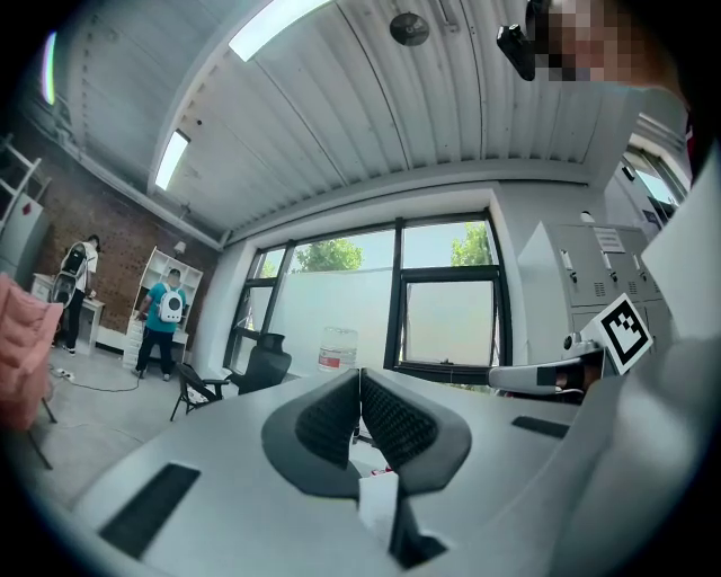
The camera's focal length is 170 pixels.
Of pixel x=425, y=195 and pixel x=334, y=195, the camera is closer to pixel x=425, y=195.
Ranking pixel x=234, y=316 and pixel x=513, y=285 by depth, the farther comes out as pixel x=234, y=316.
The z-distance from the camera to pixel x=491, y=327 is 1.3 meters.
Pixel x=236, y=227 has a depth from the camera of 3.1 meters.
